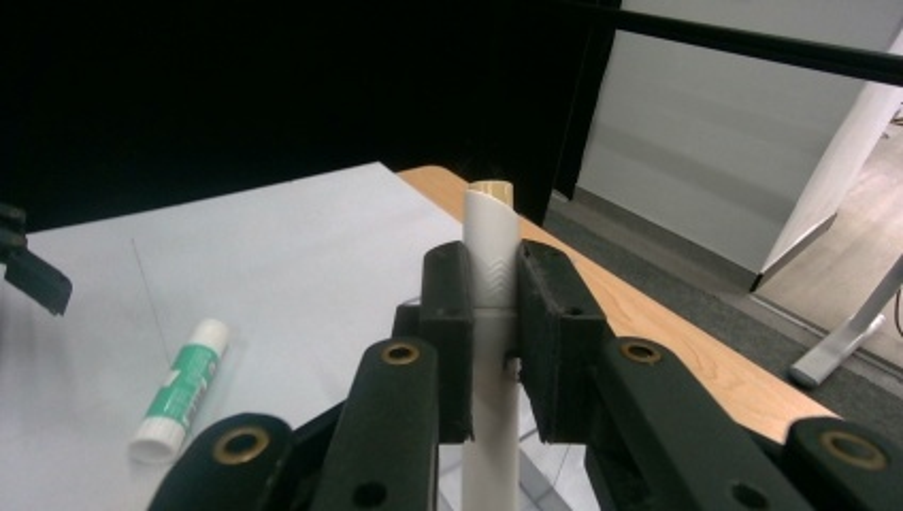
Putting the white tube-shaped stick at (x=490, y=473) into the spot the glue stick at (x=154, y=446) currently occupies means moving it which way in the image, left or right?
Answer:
Left.
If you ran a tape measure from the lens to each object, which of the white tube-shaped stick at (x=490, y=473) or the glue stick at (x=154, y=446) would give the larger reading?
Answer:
The glue stick.
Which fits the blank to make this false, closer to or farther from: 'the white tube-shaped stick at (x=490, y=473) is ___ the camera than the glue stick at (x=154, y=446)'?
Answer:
Farther from.
